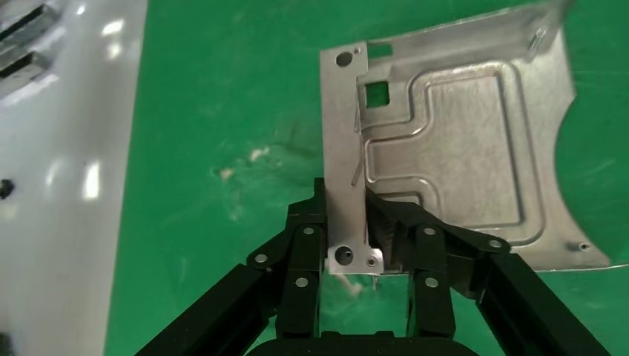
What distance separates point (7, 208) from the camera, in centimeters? 38.5
